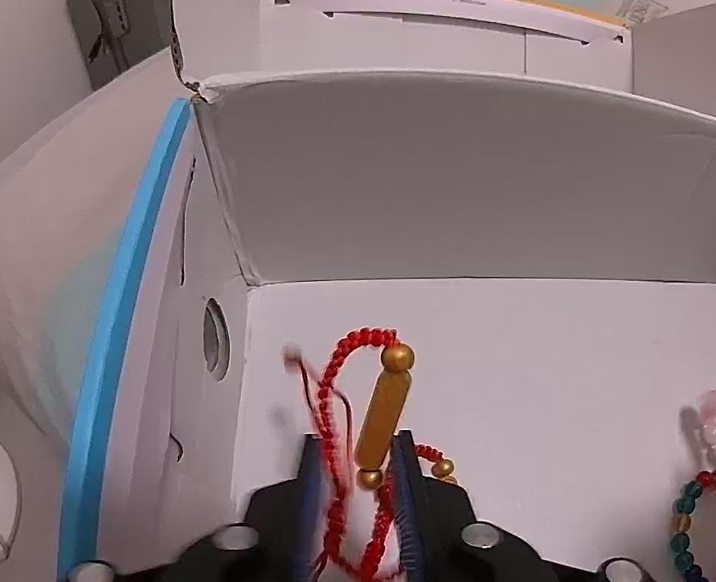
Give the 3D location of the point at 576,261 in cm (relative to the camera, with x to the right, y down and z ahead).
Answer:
(12.1, -1.8, 24.2)

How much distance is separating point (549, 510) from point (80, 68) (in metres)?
0.96

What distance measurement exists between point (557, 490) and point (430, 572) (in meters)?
0.15

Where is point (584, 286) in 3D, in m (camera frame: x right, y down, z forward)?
(0.131, -0.005, 0.251)

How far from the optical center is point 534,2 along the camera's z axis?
0.35 m

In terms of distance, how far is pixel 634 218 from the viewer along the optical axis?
0.21m

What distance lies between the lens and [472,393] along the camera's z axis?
0.21m

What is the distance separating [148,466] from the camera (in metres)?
0.10

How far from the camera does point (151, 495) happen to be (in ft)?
0.33

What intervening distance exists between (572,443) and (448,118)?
0.506 ft

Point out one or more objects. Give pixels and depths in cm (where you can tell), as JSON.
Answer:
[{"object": "gold bar", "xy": [384, 405], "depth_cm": 12.5}, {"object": "multicolour bead bracelet", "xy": [711, 535]}, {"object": "white cardboard box", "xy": [511, 205], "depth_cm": 20.9}]

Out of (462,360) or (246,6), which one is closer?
(462,360)

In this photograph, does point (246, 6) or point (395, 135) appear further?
point (246, 6)

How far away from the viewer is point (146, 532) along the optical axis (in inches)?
3.76

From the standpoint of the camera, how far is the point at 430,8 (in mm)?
344

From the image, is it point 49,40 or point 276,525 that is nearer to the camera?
point 276,525

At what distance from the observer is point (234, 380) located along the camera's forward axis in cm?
20.4
